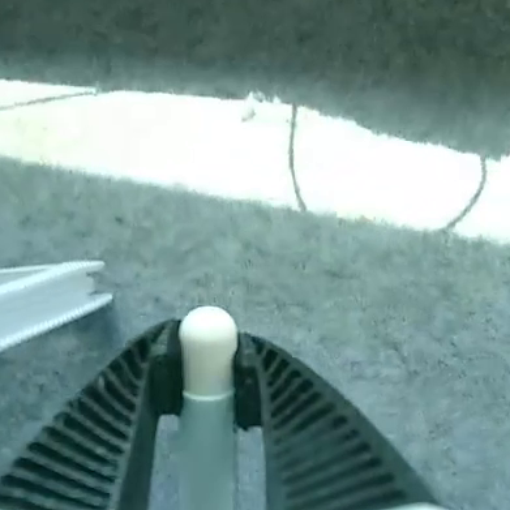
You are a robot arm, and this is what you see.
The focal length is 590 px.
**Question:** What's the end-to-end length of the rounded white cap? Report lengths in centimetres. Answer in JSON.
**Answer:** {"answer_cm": 1.8}

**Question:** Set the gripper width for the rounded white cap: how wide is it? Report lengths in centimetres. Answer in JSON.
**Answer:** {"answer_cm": 1.1}

